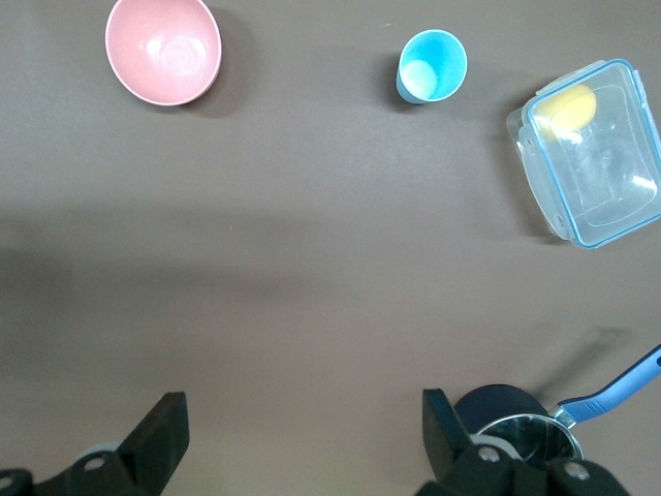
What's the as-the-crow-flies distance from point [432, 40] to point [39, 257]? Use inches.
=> ~23.2 in
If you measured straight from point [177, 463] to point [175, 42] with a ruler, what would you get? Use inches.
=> About 19.9 in apart.
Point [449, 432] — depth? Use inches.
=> It's roughly 4.6 in from the lens.
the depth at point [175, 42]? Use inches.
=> Roughly 19.3 in from the viewpoint.
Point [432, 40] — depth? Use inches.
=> Around 18.1 in.
